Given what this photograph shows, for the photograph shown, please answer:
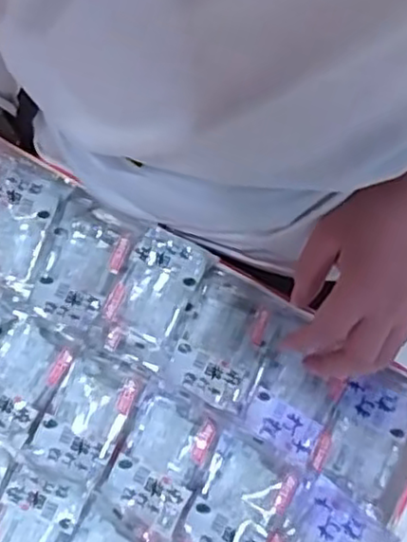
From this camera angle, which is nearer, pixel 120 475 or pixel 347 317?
pixel 347 317

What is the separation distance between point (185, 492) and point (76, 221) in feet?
0.770

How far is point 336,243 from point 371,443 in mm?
197

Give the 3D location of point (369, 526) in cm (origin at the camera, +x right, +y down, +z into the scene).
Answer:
(12.8, 19.4, 56.7)

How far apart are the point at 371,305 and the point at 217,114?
19.4 centimetres

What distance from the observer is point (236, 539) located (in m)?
0.554

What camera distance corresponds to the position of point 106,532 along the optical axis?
55.9 cm

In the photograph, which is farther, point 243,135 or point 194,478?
point 194,478

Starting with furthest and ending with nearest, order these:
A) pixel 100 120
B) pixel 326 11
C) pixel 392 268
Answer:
pixel 392 268 > pixel 100 120 > pixel 326 11

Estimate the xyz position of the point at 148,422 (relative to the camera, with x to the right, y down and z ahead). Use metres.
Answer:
(-0.045, 0.117, 0.566)

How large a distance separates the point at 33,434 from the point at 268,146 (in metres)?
0.334

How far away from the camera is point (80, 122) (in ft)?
1.324

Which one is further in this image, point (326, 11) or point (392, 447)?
point (392, 447)

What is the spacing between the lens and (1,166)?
57.5 centimetres

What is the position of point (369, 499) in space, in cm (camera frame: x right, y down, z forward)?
(13.0, 17.6, 57.4)

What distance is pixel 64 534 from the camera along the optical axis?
1.853 ft

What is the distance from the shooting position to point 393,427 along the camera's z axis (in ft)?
1.913

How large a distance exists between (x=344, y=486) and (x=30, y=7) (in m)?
0.435

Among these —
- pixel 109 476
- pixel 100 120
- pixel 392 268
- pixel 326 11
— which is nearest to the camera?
pixel 326 11

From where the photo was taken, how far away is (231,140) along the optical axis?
34.7cm

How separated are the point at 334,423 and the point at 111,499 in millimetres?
189

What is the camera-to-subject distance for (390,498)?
579 millimetres

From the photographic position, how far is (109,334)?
57.4 centimetres
